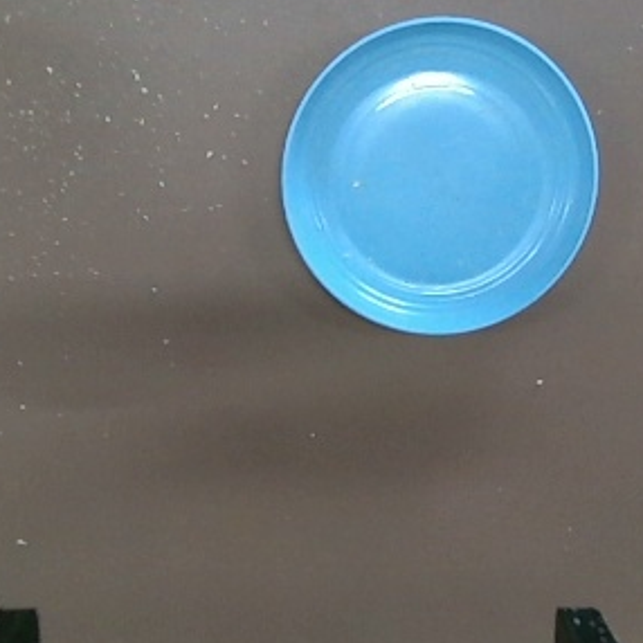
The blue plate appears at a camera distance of 560 mm.
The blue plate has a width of 198 mm.
